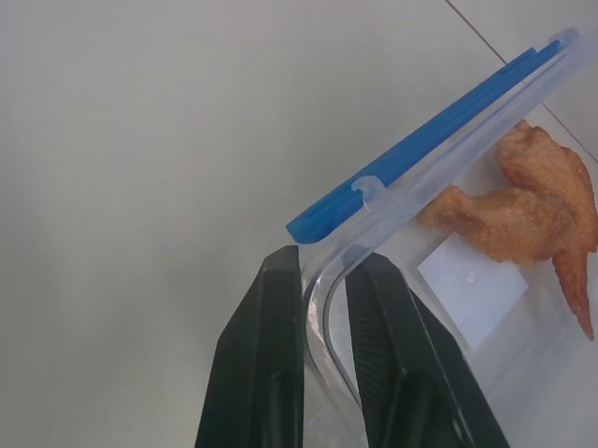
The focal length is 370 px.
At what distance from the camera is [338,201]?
0.091 metres

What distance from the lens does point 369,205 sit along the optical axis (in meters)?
0.092

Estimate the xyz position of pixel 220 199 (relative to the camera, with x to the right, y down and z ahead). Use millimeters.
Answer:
(-30, -10, 143)

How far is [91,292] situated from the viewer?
12.4cm

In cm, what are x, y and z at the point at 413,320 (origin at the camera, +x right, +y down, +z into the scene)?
(2.1, 1.7, 6.6)

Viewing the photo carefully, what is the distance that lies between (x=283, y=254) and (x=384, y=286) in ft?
0.073

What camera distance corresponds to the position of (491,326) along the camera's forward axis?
180 mm

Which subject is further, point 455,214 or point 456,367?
point 455,214

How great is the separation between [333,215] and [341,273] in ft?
0.048

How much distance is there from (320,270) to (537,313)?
0.535 feet

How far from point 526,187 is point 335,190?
141 millimetres

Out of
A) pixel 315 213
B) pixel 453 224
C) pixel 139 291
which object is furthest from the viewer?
pixel 453 224

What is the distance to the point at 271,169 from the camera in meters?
0.153

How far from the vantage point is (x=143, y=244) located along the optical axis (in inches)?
5.18

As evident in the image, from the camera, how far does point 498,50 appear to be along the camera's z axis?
9.21 inches

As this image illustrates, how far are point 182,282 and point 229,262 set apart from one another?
0.059 feet

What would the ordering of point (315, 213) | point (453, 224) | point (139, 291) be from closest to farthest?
point (315, 213)
point (139, 291)
point (453, 224)

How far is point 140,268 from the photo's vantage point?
130 millimetres

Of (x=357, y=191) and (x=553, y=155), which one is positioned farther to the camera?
(x=553, y=155)

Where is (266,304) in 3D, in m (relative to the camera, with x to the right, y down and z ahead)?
(-0.006, 0.015, 0.070)

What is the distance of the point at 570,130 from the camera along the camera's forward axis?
0.260 m

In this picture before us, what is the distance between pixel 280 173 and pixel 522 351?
0.497 ft

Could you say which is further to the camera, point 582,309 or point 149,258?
point 582,309
